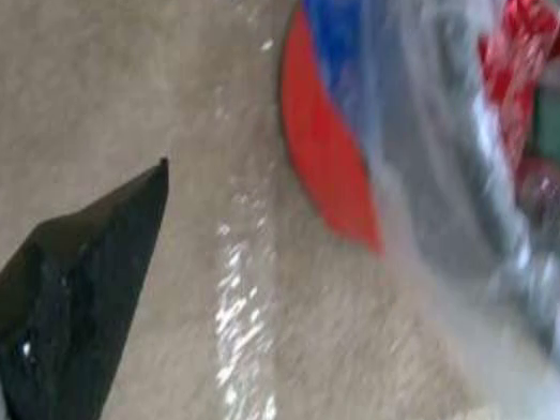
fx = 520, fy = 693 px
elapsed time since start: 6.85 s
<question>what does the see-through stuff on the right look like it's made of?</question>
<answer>it looks like it's made of clear plastic.</answer>
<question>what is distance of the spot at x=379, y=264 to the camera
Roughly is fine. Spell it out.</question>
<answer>Forty-three centimetres</answer>
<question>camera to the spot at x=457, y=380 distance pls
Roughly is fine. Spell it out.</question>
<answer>Forty-six centimetres</answer>
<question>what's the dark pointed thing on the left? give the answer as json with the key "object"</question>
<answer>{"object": "gripper finger"}</answer>
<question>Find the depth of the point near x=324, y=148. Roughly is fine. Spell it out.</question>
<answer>Thirty-nine centimetres</answer>
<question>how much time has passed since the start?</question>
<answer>6.85 seconds have passed since the start.</answer>
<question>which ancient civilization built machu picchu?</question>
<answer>the inca</answer>
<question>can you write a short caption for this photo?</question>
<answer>a blurry close-up of a gripper finger near some colorful items on a light brown surface.</answer>
